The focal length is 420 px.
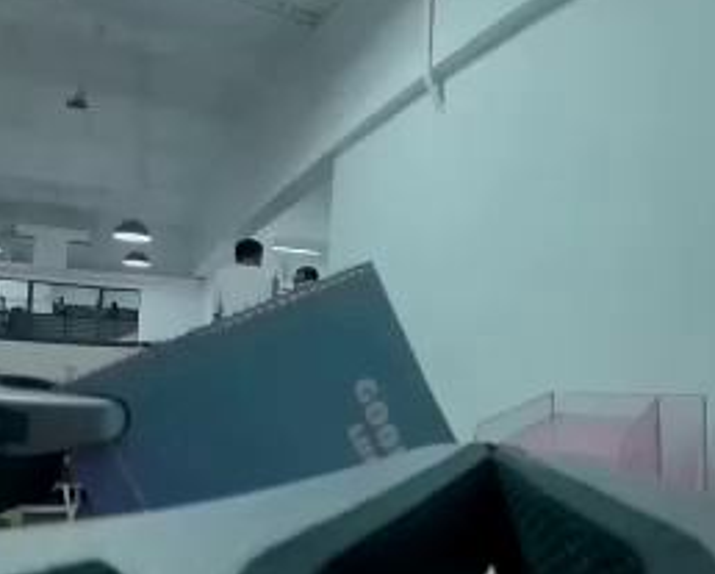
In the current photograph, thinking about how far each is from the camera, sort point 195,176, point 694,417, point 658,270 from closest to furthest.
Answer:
1. point 694,417
2. point 658,270
3. point 195,176

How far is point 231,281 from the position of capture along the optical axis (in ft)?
9.353

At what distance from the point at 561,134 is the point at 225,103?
3.894 metres

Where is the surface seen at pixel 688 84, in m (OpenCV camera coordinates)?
(0.666, -0.432, 0.623)

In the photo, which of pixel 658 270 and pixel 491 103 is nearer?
pixel 658 270

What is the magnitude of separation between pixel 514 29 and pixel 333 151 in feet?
4.286

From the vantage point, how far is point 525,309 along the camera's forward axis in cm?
105.3

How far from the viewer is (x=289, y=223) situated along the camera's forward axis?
164.30 inches

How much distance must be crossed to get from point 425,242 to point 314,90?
5.506ft

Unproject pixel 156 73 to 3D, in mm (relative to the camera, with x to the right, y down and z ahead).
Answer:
(-1888, -1800, 3571)

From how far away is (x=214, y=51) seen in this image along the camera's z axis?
3.258 metres

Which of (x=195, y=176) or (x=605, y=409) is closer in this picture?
(x=605, y=409)

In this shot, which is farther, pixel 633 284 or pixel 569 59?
pixel 569 59

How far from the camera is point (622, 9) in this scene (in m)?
0.759

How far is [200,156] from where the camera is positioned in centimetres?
508.8

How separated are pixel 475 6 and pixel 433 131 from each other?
474 millimetres

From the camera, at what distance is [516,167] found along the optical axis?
109.2cm

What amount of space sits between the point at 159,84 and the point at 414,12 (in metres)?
3.060

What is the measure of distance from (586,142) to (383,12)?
1494mm

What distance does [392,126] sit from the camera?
5.814 ft

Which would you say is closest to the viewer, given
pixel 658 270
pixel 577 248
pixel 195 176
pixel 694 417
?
pixel 694 417

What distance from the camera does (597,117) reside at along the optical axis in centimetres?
84.3

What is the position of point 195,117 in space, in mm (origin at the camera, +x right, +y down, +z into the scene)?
(-1754, -1683, 4323)
